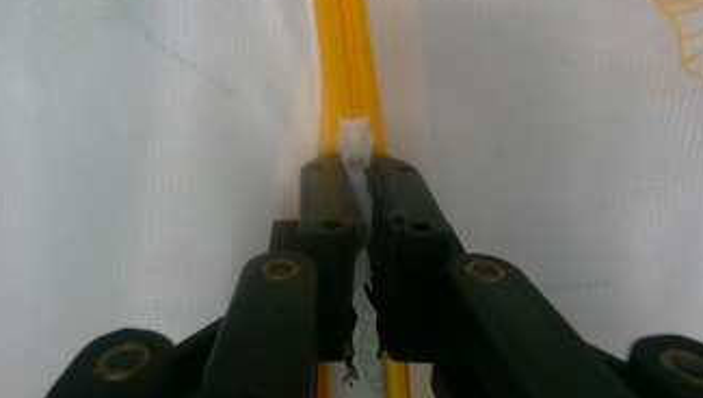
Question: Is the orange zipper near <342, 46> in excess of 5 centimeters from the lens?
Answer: Yes

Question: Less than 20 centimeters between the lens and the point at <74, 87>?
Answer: Yes

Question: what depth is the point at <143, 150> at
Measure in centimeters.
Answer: 10.3 centimeters

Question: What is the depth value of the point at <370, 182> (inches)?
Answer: 3.8 inches

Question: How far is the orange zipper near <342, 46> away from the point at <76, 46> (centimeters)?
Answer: 7.0 centimeters

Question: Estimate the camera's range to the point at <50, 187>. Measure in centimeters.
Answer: 11.7 centimeters

